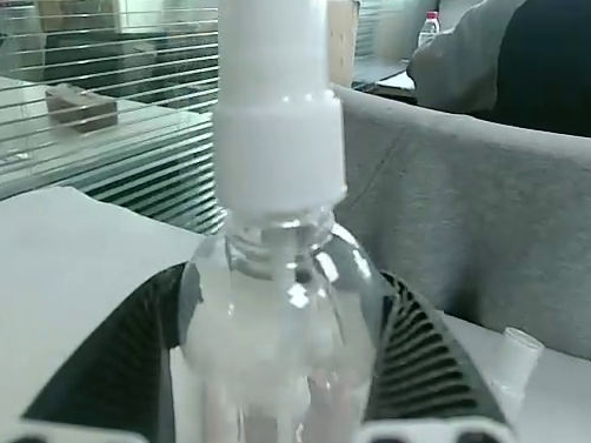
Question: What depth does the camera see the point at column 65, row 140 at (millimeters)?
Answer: 832

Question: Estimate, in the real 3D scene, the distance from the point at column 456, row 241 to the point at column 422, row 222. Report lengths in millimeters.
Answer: 34

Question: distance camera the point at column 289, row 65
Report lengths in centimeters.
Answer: 9.3

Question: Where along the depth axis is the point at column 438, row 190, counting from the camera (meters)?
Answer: 0.469

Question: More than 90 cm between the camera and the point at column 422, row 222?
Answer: No.

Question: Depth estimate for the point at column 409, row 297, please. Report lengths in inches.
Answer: 4.5

